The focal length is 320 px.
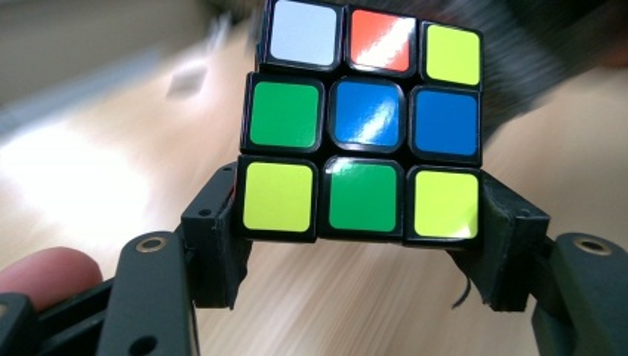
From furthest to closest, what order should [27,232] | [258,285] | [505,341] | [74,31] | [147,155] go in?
[74,31] > [147,155] > [27,232] > [258,285] > [505,341]

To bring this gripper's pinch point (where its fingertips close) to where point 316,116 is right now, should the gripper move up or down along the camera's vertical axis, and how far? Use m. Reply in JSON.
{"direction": "up", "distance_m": 0.022}

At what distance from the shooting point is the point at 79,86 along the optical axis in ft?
4.521

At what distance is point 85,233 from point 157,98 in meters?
0.234

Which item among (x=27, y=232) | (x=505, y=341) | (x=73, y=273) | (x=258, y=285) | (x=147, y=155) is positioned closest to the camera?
(x=73, y=273)

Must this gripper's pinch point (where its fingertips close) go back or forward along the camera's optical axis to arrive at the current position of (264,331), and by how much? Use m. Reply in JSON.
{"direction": "forward", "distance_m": 0.067}

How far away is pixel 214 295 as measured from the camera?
79 millimetres

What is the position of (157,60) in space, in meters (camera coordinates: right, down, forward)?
(-0.795, -0.601, 1.642)

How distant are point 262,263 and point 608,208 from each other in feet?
0.813

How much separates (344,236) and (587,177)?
10.71 inches

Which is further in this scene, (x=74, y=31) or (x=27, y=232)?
(x=74, y=31)

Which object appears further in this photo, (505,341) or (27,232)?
(27,232)

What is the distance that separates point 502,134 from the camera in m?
0.305

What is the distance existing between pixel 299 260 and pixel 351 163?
0.146 metres

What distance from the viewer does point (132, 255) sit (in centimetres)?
6.8

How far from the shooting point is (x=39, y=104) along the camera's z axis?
4.183 feet

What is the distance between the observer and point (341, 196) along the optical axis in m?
0.081

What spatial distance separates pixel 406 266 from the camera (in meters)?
0.204

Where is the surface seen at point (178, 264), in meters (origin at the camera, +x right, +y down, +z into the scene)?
(-0.027, 0.018, 0.065)

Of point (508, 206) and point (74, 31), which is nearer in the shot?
point (508, 206)

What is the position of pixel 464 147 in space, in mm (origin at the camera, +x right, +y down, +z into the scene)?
(40, -8, 85)

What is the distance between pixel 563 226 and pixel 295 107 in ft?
0.754

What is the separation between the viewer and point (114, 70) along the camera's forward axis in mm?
1483

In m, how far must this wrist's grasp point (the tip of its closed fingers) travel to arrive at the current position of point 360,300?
0.102

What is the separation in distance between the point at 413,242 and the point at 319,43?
0.186 ft

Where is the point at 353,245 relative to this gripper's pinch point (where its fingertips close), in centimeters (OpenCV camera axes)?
(1.7, 4.0, 10.7)

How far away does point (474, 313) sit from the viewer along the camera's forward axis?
17.8 cm
